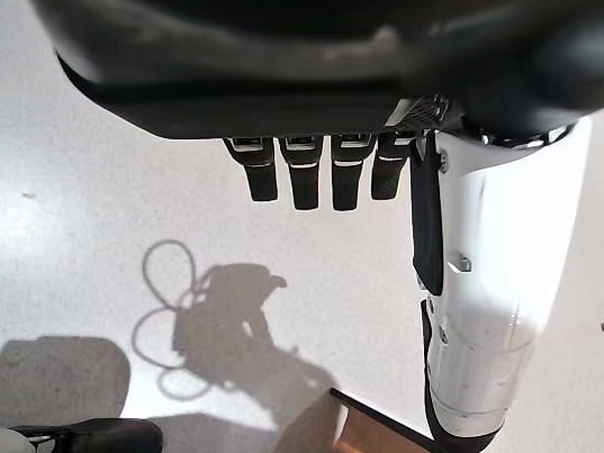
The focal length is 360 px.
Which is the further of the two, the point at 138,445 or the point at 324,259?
the point at 324,259

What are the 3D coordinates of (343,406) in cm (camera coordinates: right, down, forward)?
(6.8, 29.4, 58.8)

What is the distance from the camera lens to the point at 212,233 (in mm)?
637

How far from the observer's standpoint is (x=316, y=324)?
62.6 centimetres

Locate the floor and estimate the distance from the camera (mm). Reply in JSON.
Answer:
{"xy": [90, 226], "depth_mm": 585}

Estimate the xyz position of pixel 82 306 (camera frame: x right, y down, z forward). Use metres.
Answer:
(-0.314, 0.115, 0.540)

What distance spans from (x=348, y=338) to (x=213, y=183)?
368 millimetres

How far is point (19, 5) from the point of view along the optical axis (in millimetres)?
695

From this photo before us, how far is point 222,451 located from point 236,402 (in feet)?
0.209

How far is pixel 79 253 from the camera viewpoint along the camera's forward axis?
1.855 feet

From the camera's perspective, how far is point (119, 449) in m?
0.459

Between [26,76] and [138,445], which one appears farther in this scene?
[26,76]

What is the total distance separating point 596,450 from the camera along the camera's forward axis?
2.394ft

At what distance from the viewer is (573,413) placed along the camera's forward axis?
747 millimetres

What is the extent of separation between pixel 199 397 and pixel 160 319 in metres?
0.128

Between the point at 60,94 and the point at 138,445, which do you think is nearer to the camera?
the point at 138,445

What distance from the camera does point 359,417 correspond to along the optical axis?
0.587m

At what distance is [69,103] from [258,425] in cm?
61.6
